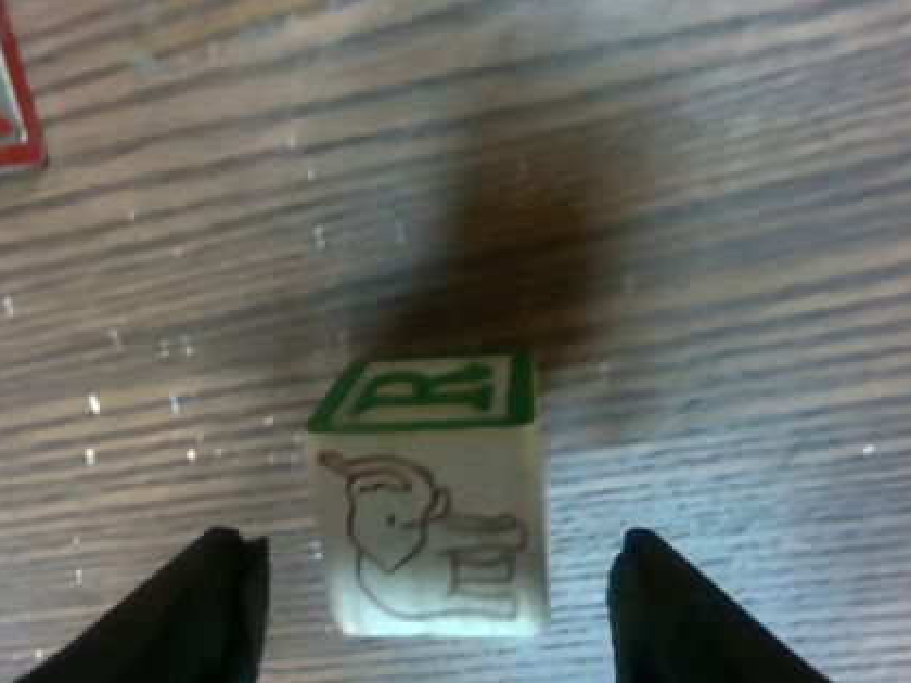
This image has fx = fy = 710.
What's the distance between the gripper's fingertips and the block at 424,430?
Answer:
0.023 m
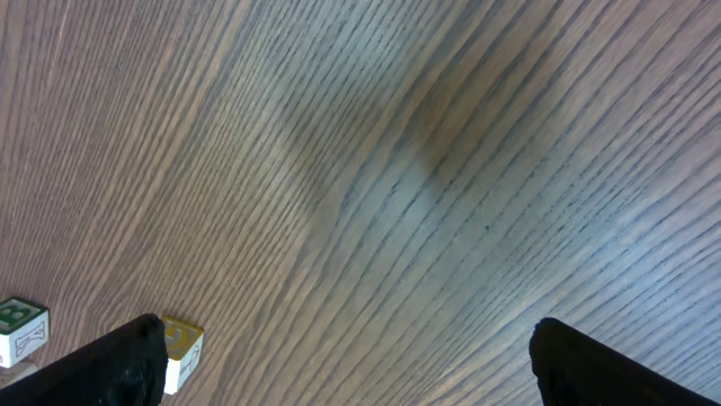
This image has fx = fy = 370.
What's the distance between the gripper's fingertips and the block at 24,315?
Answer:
0.292 m
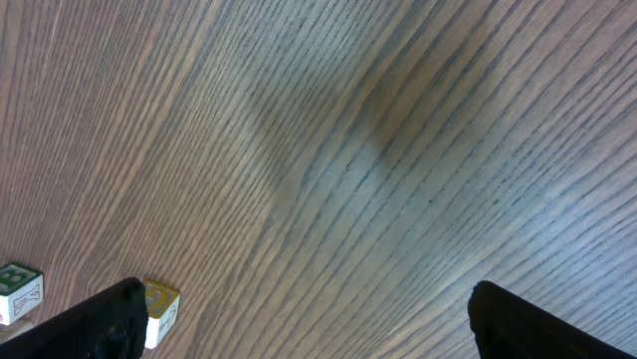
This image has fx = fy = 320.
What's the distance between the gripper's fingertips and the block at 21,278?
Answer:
0.292 m
